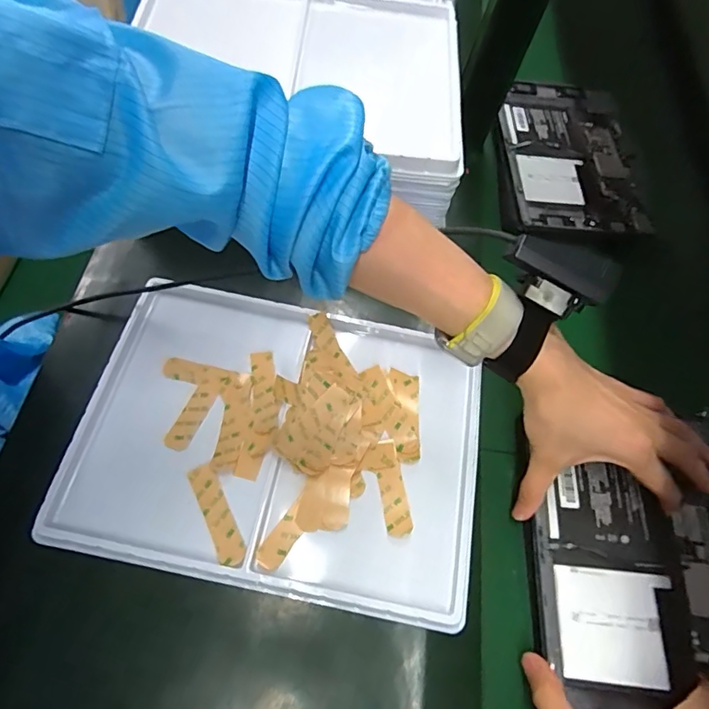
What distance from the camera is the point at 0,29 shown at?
0.654 feet

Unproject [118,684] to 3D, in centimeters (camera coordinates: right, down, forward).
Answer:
(-15.9, 22.1, 32.4)

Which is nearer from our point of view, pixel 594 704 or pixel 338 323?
pixel 594 704

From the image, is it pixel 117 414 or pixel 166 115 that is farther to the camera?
pixel 117 414

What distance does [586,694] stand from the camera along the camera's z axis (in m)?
0.344

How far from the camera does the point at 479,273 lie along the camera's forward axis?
1.091 feet

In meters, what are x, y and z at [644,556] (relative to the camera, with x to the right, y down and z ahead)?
(0.222, 0.155, 0.383)

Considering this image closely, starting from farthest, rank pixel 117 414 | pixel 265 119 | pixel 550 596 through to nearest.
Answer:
pixel 117 414, pixel 550 596, pixel 265 119

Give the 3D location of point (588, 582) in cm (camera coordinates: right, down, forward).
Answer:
(17.6, 17.2, 37.4)

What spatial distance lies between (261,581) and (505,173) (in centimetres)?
50.1

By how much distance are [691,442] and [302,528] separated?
0.302 metres

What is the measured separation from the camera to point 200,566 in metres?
0.355

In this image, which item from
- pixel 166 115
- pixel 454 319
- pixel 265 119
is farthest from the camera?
pixel 454 319

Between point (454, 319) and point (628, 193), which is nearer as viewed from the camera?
point (454, 319)

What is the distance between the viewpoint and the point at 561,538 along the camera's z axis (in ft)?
1.280

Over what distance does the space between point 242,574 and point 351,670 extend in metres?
0.102

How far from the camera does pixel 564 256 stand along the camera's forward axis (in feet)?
1.053

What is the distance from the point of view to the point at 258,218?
0.944ft

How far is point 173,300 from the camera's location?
0.462m

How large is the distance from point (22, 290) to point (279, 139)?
1.532ft

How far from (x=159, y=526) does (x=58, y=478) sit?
0.089 metres

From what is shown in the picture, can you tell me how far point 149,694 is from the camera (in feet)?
1.054

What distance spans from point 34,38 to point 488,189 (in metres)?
0.485
